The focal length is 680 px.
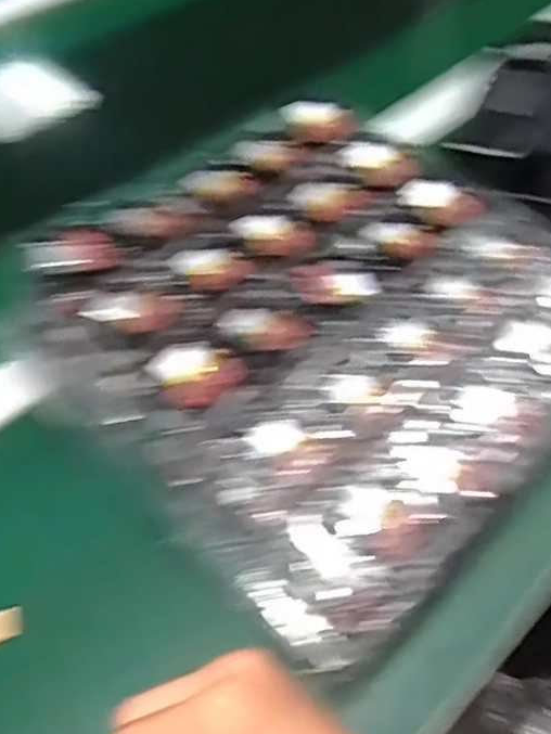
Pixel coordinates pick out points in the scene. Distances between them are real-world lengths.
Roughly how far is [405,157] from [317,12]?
115.4cm

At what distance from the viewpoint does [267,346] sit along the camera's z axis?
354mm

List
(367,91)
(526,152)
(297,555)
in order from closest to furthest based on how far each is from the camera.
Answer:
(297,555) → (526,152) → (367,91)

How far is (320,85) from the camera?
1535mm

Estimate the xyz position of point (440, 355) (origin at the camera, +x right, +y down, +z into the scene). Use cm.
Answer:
(8.9, -0.6, 36.6)

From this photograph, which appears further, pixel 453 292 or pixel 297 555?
pixel 453 292

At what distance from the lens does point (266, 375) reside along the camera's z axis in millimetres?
348

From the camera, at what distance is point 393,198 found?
0.426 meters

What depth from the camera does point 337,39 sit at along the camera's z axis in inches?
57.73

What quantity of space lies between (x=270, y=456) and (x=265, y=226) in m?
0.160

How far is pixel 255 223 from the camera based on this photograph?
16.61 inches

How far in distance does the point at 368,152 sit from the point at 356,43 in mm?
1148

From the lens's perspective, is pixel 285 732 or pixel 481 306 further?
pixel 481 306

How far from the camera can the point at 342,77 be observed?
151.3 centimetres

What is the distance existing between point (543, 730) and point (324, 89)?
1.304 meters

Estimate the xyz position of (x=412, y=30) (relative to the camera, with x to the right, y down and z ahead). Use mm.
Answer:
(275, -671, 1398)

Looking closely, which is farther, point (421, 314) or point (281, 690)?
point (421, 314)

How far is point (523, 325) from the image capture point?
0.382m

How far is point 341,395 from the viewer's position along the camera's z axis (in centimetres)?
35.0

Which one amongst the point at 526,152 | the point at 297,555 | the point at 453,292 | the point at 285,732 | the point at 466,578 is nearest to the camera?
the point at 285,732

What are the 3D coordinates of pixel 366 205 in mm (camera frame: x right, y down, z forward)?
(56, -99, 426)

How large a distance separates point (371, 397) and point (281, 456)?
59 millimetres

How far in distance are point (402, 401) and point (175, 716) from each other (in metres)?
0.181
